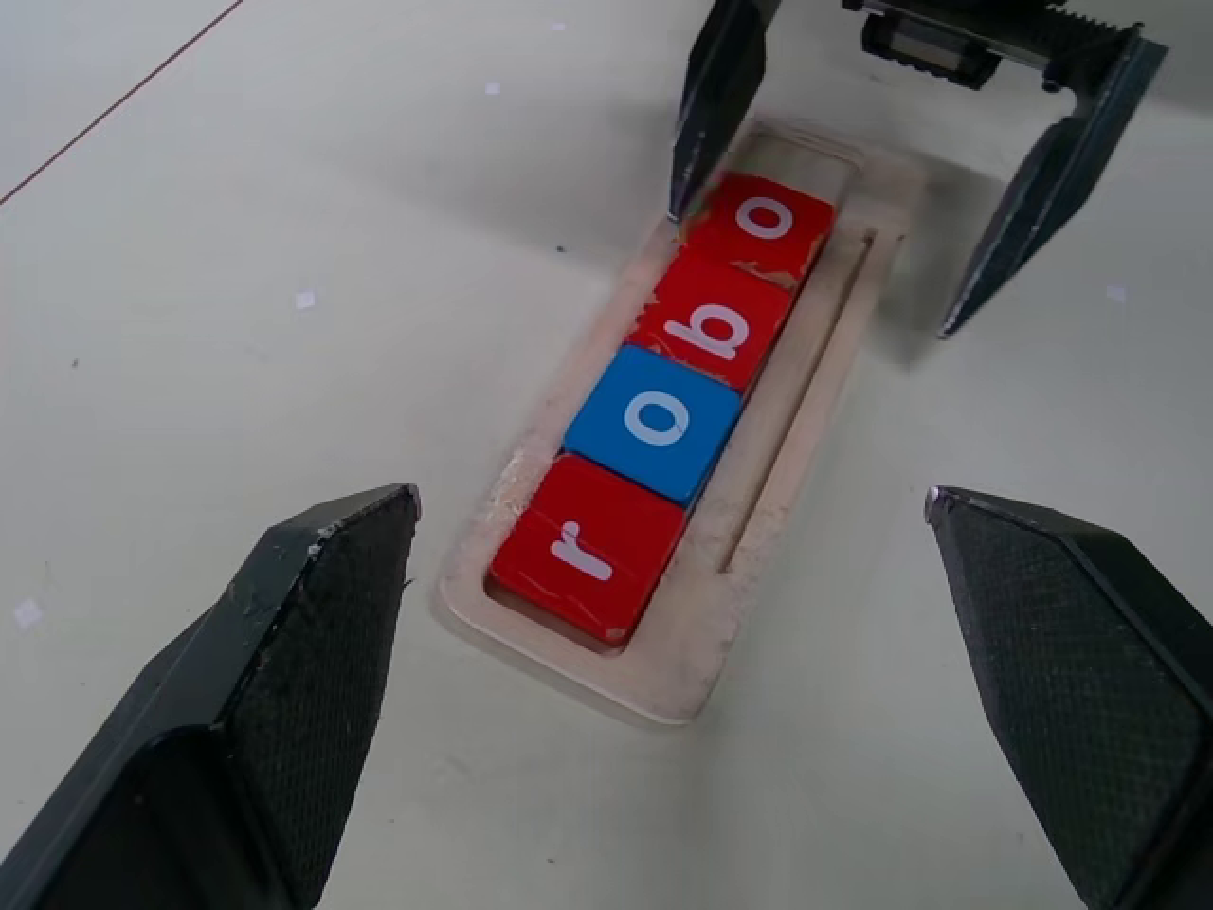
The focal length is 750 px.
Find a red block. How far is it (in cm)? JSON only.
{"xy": [588, 550], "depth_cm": 15.5}
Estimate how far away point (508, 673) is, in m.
0.15
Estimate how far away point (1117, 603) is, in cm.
6.5
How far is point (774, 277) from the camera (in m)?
0.19
